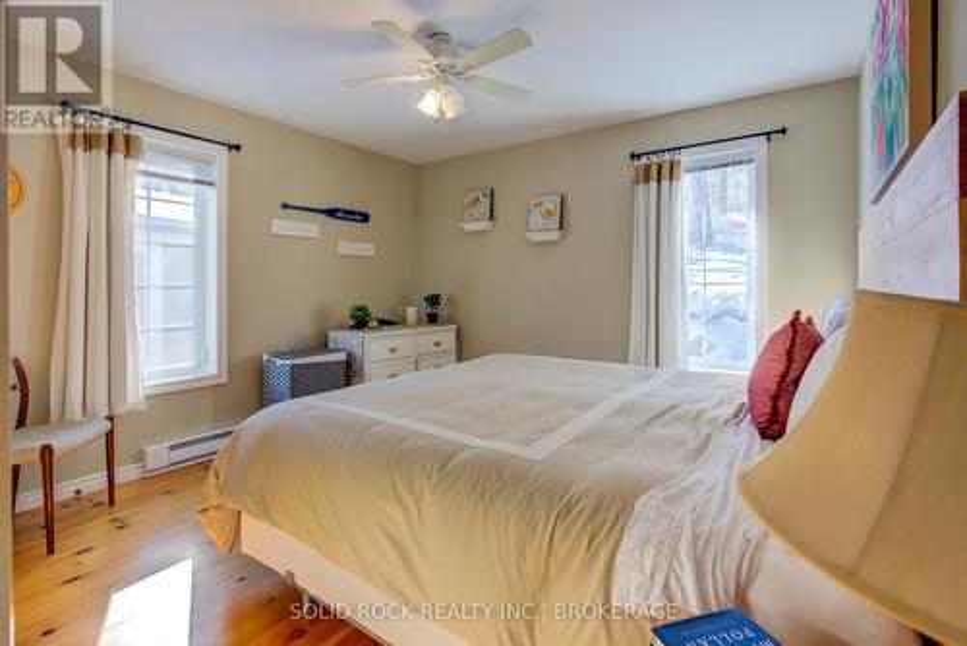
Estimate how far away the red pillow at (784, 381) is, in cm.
144.3
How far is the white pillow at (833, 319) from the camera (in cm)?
156.4
